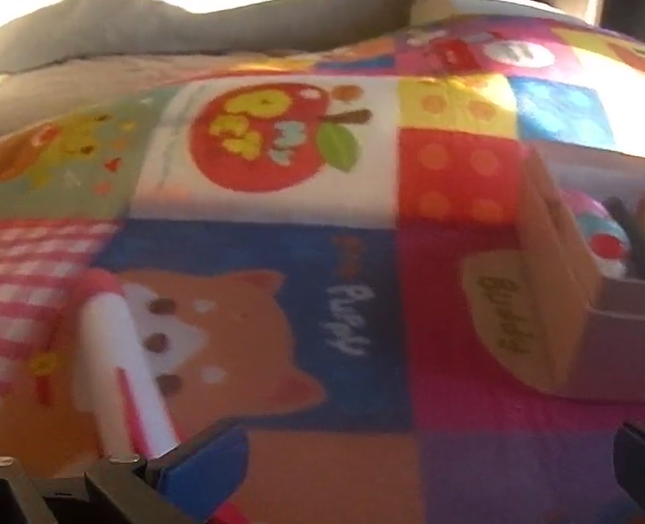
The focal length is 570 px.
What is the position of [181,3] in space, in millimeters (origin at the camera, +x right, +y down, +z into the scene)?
(-378, -643, 1320)

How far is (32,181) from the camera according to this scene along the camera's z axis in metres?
0.440

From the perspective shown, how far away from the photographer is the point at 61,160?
451mm

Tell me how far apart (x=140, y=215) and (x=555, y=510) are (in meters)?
0.340

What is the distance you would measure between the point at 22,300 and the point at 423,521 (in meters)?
0.257

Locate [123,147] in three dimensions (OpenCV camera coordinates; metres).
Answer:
(-0.167, -0.093, 0.451)

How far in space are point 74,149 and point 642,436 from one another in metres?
0.471

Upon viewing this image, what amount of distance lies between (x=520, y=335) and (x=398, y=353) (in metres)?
0.070

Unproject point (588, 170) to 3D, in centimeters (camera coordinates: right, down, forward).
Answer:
(18.6, -6.7, 37.4)

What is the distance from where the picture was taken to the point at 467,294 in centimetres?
33.0

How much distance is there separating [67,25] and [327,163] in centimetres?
127.3

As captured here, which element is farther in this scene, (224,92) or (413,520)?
(224,92)

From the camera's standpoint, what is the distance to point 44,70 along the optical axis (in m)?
1.236

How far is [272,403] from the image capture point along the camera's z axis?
0.829 ft

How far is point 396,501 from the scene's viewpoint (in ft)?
0.675

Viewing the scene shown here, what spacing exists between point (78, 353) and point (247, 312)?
96 mm

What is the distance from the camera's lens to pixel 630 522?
0.187 m

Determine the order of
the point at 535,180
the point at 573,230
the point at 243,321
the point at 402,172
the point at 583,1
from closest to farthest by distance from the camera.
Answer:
1. the point at 573,230
2. the point at 243,321
3. the point at 535,180
4. the point at 402,172
5. the point at 583,1

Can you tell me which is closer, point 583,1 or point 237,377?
point 237,377

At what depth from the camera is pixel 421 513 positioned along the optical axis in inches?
7.87

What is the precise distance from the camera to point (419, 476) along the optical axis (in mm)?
216

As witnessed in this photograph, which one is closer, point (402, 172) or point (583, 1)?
point (402, 172)

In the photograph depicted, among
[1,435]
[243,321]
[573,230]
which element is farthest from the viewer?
[243,321]
